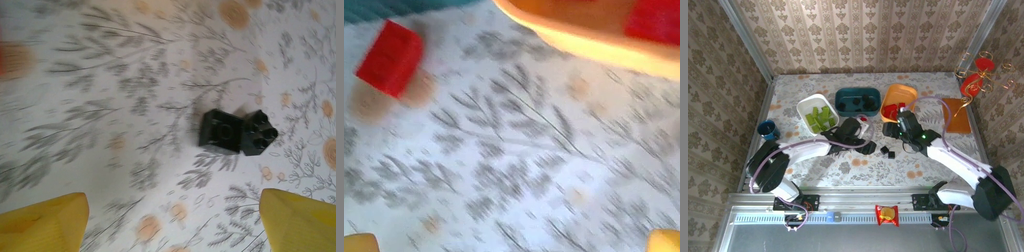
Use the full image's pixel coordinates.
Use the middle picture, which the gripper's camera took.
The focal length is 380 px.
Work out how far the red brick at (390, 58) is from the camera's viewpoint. From the lens, the red brick at (390, 58) is about 268 mm away.
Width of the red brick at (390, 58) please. Width-wise, the red brick at (390, 58) comes in at 36 mm.
